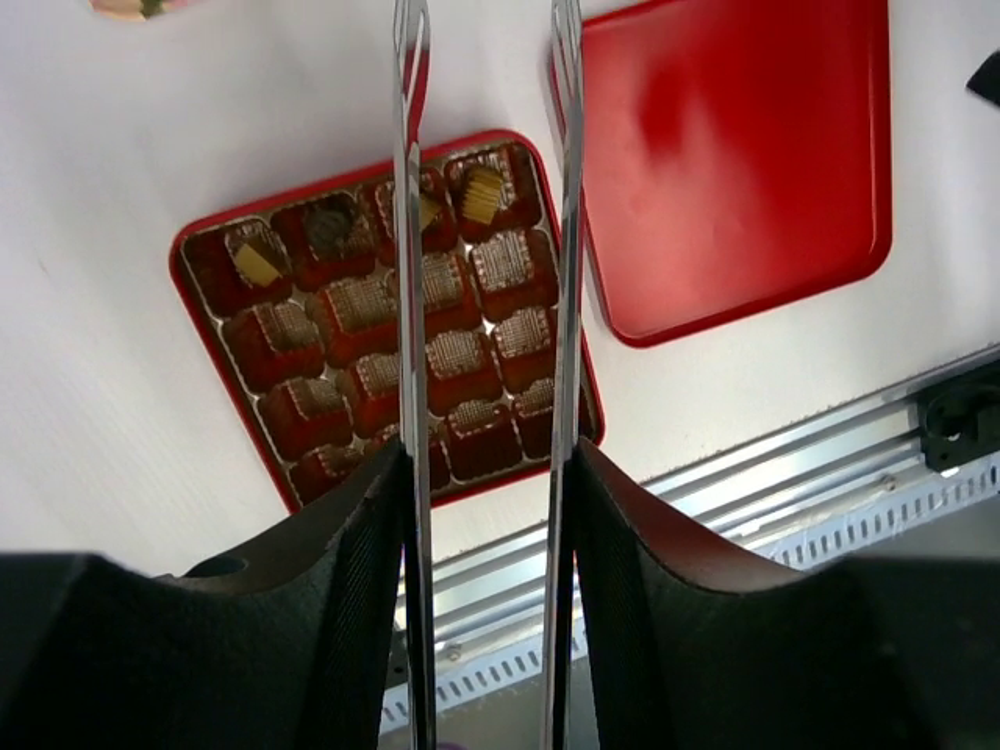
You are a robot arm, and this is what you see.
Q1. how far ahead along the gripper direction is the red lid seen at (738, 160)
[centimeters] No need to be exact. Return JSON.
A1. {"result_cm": 24}

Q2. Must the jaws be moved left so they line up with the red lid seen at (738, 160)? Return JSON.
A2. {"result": false}

